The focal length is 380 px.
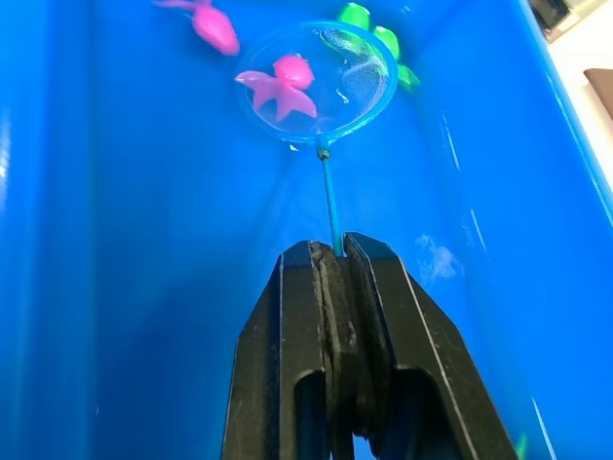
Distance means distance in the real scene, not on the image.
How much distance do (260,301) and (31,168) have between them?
0.05m

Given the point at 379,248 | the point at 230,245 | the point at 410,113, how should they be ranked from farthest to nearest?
the point at 410,113 → the point at 230,245 → the point at 379,248

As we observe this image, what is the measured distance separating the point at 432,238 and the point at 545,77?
8.5 centimetres

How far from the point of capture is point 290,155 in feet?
0.58

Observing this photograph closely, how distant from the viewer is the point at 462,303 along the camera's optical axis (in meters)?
0.18

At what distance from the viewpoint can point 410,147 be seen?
0.670ft

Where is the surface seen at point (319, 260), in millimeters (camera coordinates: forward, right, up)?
(81, 3, -6)

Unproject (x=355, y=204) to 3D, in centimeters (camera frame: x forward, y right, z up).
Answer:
(17.9, 2.3, 1.2)

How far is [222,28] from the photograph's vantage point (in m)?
0.17

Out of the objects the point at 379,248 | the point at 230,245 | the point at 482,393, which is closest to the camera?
the point at 482,393

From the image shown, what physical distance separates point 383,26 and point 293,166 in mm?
108

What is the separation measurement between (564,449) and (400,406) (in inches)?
5.78

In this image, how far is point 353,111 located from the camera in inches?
6.29

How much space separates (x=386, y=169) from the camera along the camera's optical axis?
0.19 metres

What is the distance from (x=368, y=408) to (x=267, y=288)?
0.03 meters

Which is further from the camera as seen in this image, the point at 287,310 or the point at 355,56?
the point at 355,56

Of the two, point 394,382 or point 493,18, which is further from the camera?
point 493,18

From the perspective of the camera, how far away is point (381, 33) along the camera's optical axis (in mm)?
205

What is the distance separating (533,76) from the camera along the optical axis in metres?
0.17

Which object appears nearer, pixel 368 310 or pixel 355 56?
pixel 368 310

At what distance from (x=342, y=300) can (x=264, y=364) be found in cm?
2.0

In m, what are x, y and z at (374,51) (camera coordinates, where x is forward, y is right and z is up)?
(0.169, 0.030, 0.080)

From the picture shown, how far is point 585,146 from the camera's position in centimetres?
15.1
